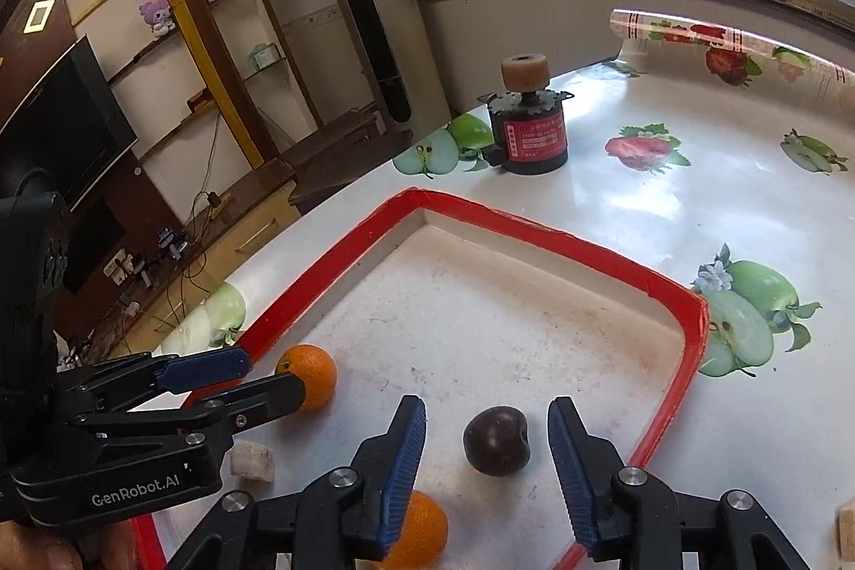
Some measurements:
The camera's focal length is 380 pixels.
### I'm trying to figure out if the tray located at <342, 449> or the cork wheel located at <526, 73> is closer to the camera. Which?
The tray.

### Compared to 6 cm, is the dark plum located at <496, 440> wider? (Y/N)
N.

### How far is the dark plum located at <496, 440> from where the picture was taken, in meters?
About 0.14 m.

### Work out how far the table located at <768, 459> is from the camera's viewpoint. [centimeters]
About 12 cm.

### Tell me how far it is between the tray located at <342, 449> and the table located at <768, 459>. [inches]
About 8 in.

